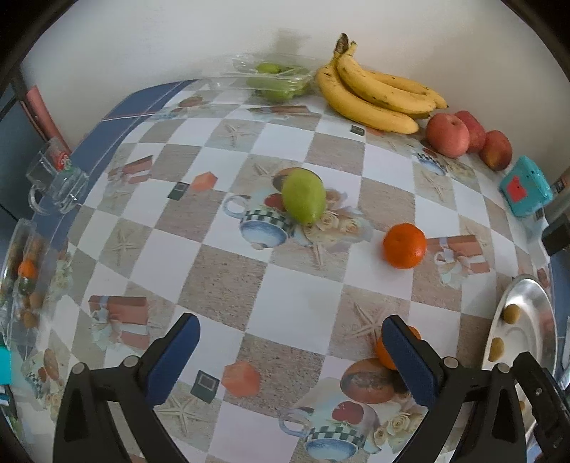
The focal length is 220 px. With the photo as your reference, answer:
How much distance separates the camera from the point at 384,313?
169mm

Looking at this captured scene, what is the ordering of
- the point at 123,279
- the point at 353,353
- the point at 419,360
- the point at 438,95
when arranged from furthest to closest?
the point at 438,95 > the point at 123,279 > the point at 353,353 > the point at 419,360

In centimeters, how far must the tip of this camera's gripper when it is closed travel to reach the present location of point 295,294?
4.7

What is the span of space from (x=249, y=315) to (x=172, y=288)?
7.6 cm

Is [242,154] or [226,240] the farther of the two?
[242,154]

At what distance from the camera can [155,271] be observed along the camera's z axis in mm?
182

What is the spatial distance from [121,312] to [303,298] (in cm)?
18.0

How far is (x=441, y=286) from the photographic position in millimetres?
176

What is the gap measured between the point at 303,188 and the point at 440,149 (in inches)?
9.63

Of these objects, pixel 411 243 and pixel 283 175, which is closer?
pixel 411 243

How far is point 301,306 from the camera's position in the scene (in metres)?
0.173

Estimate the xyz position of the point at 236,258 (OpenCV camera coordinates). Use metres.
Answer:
(-0.046, 0.006, 0.189)

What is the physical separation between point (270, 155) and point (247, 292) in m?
0.158

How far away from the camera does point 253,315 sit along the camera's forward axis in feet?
0.555

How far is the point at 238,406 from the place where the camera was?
0.450 feet

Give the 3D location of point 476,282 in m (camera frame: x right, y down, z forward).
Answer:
(0.209, 0.035, 0.175)

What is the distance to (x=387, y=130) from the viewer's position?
25.8cm

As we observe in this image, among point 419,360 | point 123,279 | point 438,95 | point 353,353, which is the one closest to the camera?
point 419,360

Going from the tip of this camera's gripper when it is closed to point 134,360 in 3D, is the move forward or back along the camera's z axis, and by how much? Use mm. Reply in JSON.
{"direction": "back", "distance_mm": 69}

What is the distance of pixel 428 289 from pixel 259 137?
25.9 centimetres

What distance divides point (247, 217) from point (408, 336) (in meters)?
0.170

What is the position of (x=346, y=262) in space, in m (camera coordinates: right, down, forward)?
(0.050, 0.010, 0.188)

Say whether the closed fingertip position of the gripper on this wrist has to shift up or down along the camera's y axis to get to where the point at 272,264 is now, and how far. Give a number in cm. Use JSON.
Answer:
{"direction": "up", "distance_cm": 2.3}

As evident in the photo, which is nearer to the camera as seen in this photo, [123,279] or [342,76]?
[123,279]

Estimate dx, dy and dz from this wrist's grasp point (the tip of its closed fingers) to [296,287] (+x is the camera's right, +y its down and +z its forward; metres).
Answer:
(0.007, -0.005, 0.049)

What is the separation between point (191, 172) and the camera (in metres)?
0.229

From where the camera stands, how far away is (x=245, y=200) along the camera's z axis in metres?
0.213
